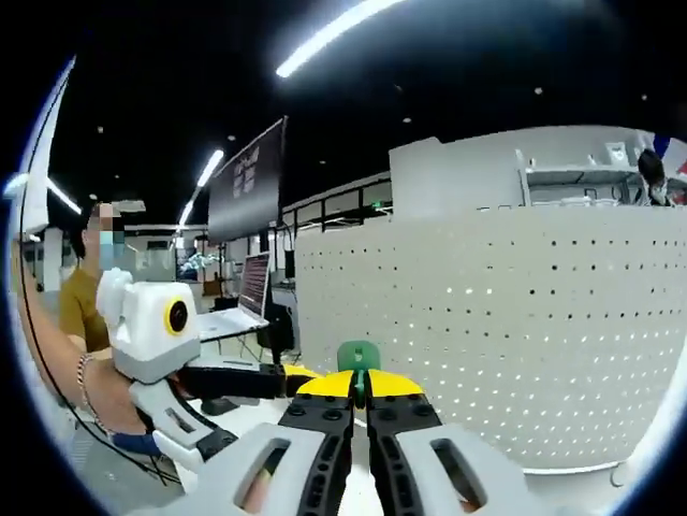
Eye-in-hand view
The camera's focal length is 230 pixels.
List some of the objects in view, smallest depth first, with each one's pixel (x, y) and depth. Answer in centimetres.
large black monitor: [244, 196]; 67.9 cm
laptop: [248, 316]; 79.2 cm
large black monitor: [253, 285]; 80.2 cm

